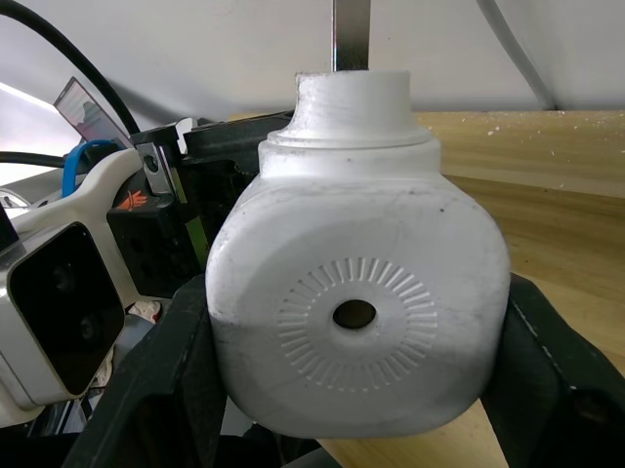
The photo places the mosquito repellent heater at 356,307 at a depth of 3 inches.
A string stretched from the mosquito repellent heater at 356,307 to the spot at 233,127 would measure 3 inches.
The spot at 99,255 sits 5 inches from the camera.
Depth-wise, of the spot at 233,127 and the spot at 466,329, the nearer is the spot at 466,329.
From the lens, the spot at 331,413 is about 3 inches away.
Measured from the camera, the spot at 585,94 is 10 inches away.
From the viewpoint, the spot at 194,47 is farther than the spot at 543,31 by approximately 9 inches.
